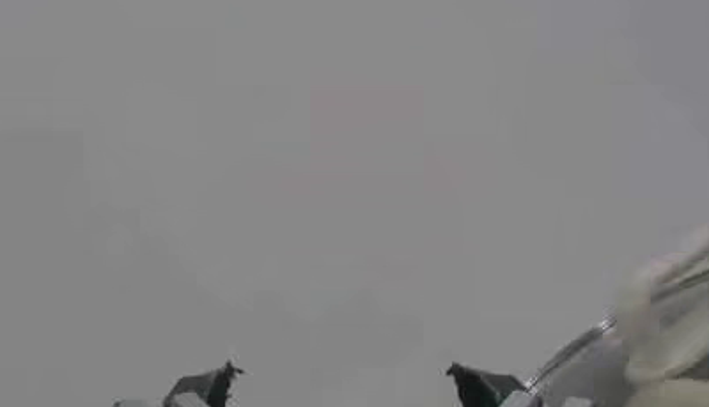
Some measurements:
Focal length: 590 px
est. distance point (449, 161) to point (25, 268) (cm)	41.1
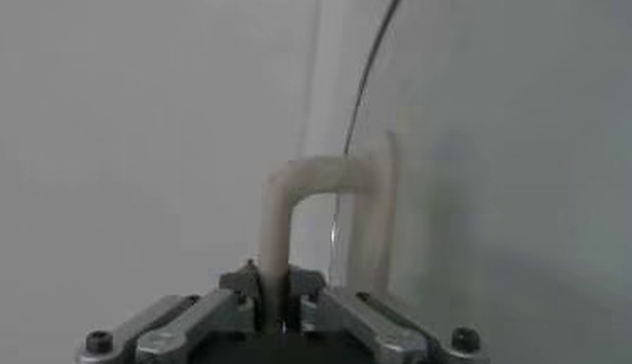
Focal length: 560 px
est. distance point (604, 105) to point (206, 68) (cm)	38.8
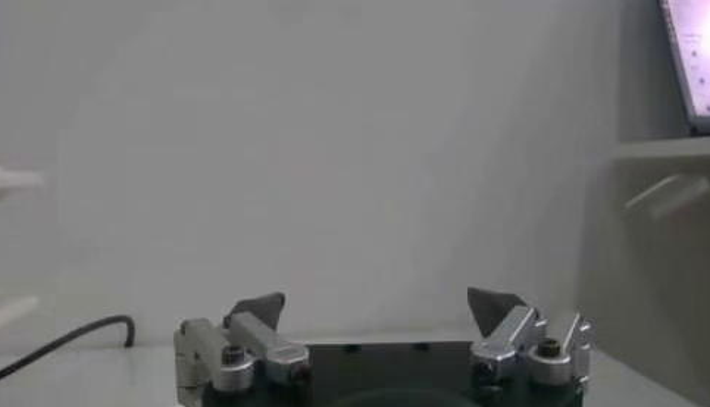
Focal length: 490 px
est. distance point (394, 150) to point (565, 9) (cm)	27.9
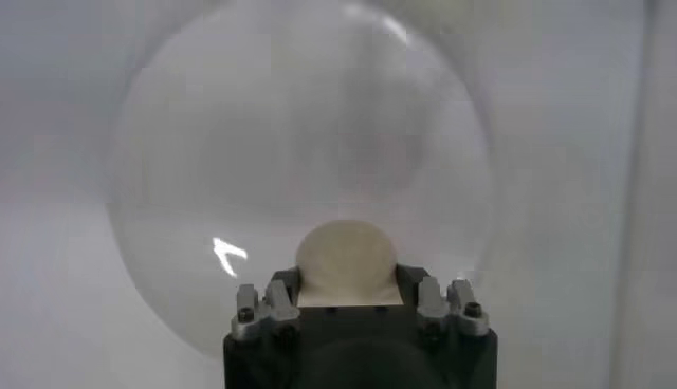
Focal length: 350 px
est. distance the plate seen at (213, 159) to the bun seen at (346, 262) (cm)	15.6
